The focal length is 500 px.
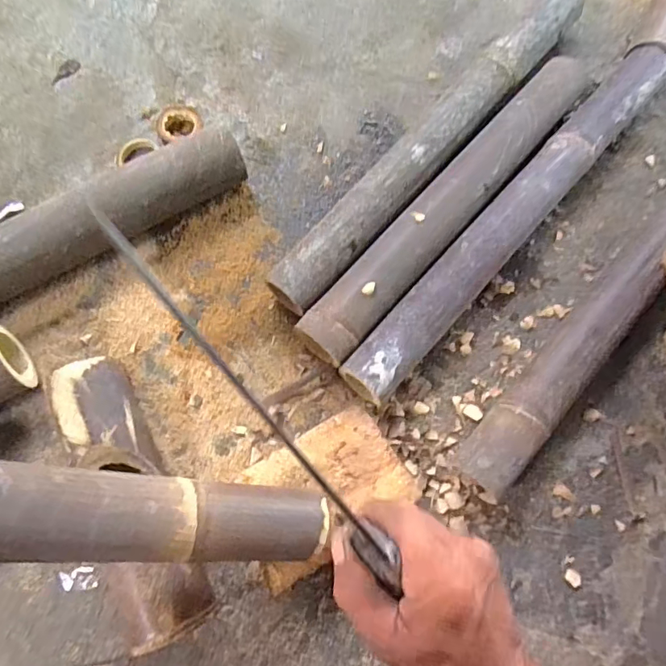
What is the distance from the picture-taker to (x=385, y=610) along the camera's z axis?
267 millimetres

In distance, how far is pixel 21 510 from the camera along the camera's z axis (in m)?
0.32

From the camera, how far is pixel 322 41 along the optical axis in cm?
70.2

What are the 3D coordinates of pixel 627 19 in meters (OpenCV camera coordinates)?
(0.416, -0.442, 0.704)

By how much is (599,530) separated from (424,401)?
21.9 centimetres

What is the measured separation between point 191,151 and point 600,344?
19.22 inches

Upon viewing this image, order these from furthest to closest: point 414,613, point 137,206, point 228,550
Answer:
point 137,206, point 228,550, point 414,613

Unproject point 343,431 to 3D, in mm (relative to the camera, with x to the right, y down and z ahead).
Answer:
(11, 101, 508)

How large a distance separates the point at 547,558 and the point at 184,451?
394mm

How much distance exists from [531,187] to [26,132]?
634 mm

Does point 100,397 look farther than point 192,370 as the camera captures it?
No

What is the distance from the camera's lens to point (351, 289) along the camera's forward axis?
0.53m

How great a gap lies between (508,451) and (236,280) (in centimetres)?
35.4

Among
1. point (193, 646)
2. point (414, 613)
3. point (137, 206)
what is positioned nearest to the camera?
point (414, 613)

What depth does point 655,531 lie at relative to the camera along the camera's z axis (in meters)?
0.52

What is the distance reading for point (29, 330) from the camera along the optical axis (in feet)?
1.88

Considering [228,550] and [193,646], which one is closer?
[228,550]

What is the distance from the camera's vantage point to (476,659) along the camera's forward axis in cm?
25.0

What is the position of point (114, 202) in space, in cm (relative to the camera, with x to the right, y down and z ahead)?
(-23.6, -14.1, 53.9)

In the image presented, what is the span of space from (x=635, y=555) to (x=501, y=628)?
333mm

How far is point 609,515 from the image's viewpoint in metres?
0.52

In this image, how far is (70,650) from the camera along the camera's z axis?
0.48 m

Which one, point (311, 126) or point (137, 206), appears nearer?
point (137, 206)
